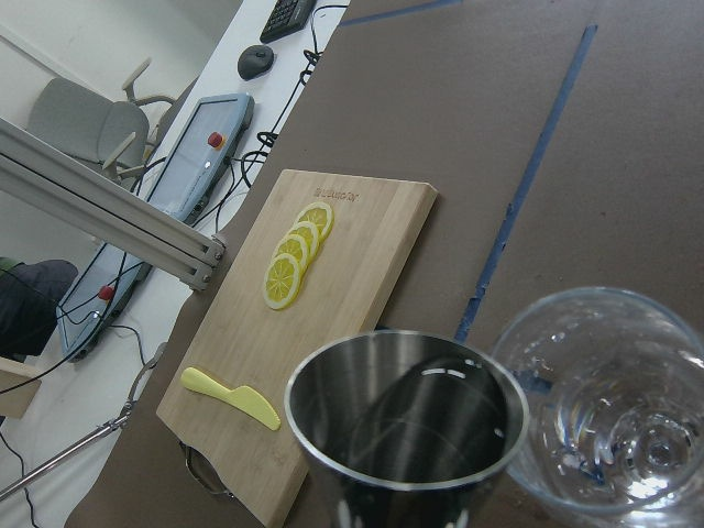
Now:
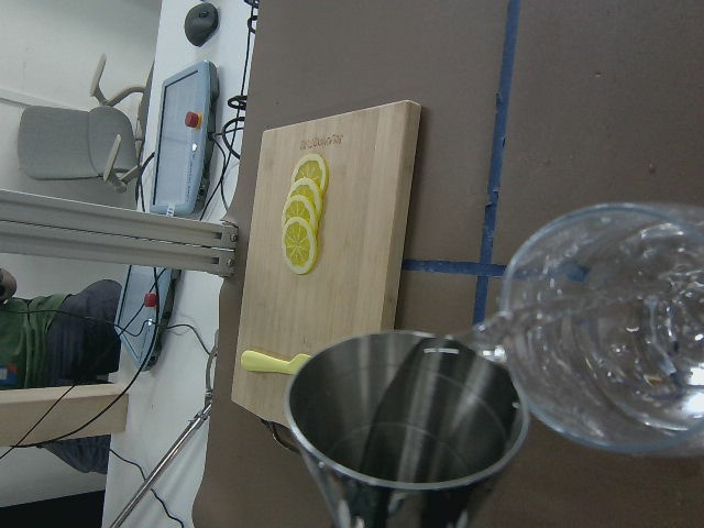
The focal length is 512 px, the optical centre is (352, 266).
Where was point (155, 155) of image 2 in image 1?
[166, 160]
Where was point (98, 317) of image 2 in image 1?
[43, 293]
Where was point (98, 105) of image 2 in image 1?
[125, 99]
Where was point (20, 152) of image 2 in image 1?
[33, 114]
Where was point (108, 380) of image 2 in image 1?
[24, 361]
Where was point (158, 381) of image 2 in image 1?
[79, 377]
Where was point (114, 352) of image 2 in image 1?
[43, 335]
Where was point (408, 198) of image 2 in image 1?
[400, 270]
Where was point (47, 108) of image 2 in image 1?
[76, 85]
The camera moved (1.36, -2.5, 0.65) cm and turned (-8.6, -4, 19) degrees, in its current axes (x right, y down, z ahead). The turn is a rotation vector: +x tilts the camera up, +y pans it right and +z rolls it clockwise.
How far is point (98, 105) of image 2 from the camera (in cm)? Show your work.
Same point in image 1: (125, 99)
Lens distortion: small
With the camera's turn undone = (125, 99) rotated by (8.6, 4, -19) degrees = (101, 99)
Parallax in y = 99 − 105 = -6 px, too small to triangulate
Estimated depth ≈ 233.5 cm
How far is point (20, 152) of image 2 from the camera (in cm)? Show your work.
Same point in image 1: (33, 114)
Lens distortion: small
With the camera's turn undone = (33, 114) rotated by (8.6, 4, -19) degrees = (25, 145)
Parallax in y = 145 − 152 = -7 px, too small to triangulate
Estimated depth ≈ 196.3 cm
